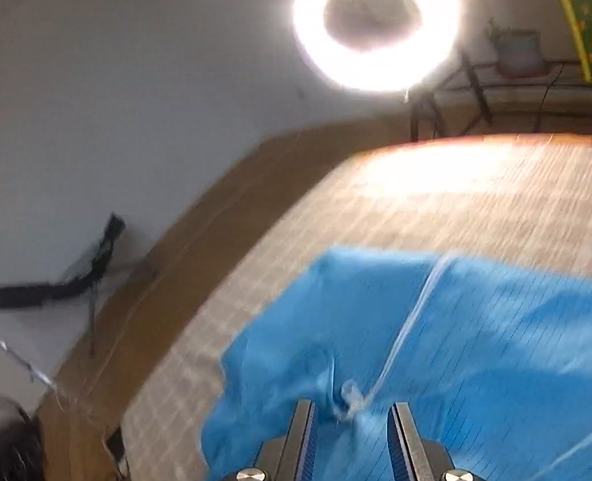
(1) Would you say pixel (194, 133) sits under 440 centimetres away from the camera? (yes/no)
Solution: Yes
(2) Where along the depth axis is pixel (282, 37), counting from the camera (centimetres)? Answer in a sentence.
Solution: The camera sees pixel (282, 37) at a depth of 192.6 centimetres.
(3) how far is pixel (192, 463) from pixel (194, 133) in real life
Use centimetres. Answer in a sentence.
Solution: The vector from pixel (194, 133) to pixel (192, 463) has a length of 252.3 centimetres.
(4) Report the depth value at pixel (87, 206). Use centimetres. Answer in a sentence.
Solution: Looking through the camera, pixel (87, 206) is about 220.0 centimetres away.
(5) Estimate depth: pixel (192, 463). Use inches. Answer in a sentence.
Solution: Pixel (192, 463) lies at roughly 11.9 inches from the camera.
